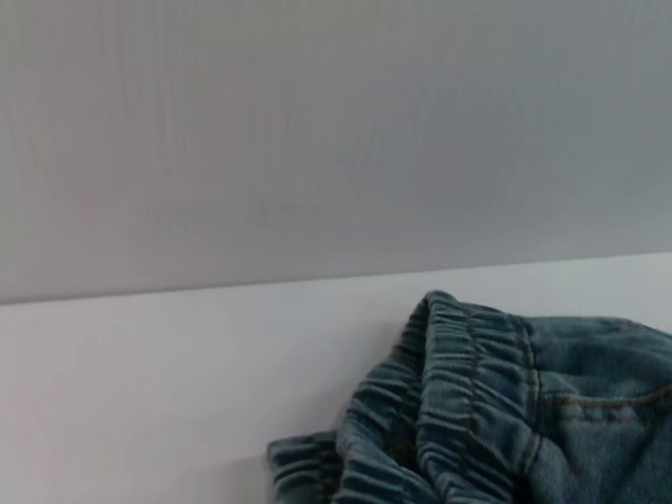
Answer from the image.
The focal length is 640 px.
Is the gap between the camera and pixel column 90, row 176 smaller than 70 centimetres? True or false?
True
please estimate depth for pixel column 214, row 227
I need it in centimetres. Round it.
33 centimetres.
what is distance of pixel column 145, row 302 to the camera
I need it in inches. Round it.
I'd say 13 inches.
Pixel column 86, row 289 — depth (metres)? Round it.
0.34 metres, roughly.
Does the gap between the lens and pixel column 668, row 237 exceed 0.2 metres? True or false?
True
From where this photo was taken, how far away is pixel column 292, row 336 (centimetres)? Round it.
I'd say 33 centimetres.
